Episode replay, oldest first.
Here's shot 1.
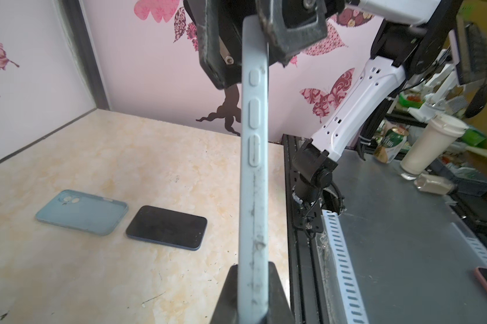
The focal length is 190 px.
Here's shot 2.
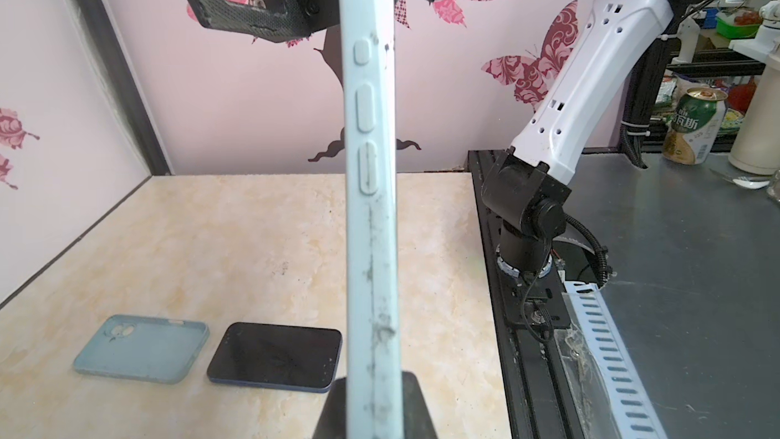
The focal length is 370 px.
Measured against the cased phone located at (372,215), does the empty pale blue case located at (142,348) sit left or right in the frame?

left

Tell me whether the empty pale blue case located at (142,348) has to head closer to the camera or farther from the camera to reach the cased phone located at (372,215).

closer

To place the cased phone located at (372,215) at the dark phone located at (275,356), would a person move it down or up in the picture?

down

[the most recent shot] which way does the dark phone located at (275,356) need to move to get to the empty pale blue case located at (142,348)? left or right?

left

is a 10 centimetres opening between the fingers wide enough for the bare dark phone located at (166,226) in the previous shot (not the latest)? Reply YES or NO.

YES

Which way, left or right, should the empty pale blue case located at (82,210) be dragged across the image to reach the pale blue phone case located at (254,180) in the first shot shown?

right

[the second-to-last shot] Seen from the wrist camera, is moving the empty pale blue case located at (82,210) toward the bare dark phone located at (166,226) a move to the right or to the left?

right

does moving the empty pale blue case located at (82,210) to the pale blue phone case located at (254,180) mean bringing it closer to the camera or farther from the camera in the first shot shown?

closer

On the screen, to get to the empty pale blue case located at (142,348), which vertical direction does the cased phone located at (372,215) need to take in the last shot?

down

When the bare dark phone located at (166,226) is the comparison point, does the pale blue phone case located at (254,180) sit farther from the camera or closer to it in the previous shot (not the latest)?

closer

